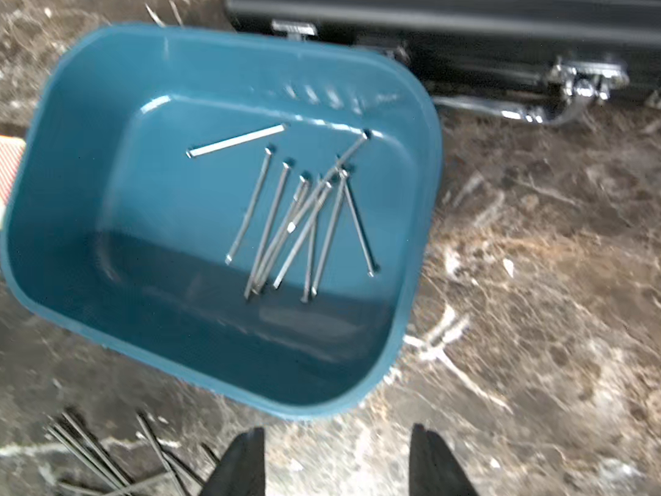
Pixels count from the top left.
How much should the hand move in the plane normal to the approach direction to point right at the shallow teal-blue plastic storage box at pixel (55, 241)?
0.181 metres left, 0.048 metres down
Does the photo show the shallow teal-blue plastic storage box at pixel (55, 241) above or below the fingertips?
above
